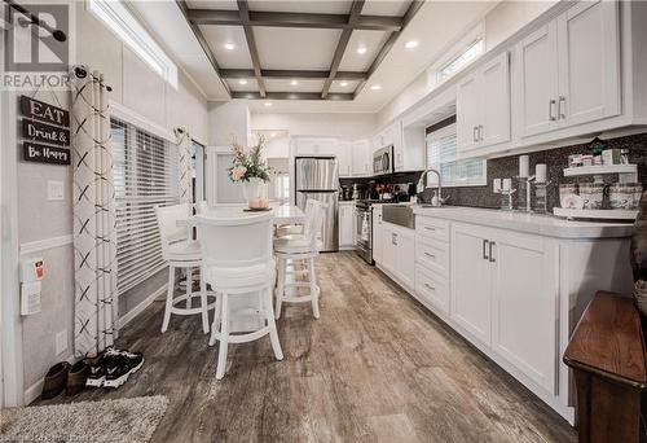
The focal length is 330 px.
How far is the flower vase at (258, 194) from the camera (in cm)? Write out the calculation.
Opposite edges: (256, 177), (256, 210)
Real span: about 33.0 cm
Span in the image = 210 - 177 = 33 px
Distance = focal length * real span / span in the image = 330 * 33.0 / 33 = 330.0 cm
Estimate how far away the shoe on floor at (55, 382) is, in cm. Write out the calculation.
Opposite edges: (59, 362), (51, 398)
Real span: about 21.6 cm
Span in the image = sqrt((59 - 51)^2 + (398 - 362)^2) = 37 px
Distance = focal length * real span / span in the image = 330 * 21.6 / 37 = 192.6 cm
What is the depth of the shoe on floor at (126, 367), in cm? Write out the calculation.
Opposite edges: (103, 387), (139, 352)
Real span: about 31.1 cm
Span in the image = sqrt((139 - 103)^2 + (387 - 352)^2) = 50 px
Distance = focal length * real span / span in the image = 330 * 31.1 / 50 = 205.3 cm
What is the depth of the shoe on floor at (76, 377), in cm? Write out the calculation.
Opposite edges: (82, 359), (72, 395)
Real span: about 21.2 cm
Span in the image = sqrt((82 - 72)^2 + (395 - 359)^2) = 37 px
Distance = focal length * real span / span in the image = 330 * 21.2 / 37 = 189.1 cm
